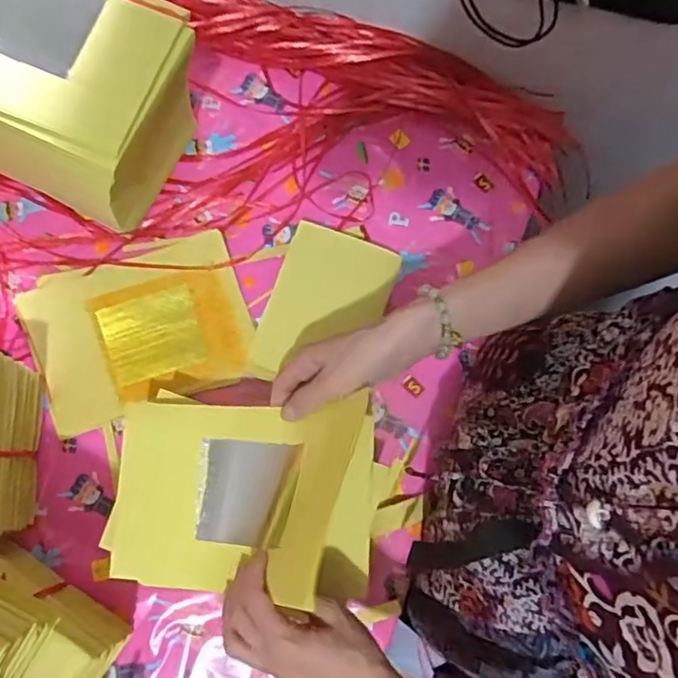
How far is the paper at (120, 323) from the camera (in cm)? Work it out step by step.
Opposite edges: (36, 364), (243, 296)
True span ≈ 23.6 cm
Span in pixels = √((243 - 36)² + (364 - 296)²) = 218 px
Focal length ≈ 570 px
Distance = focal length × true span / span in pixels = 570 × 23.6 / 218 = 61.7 cm
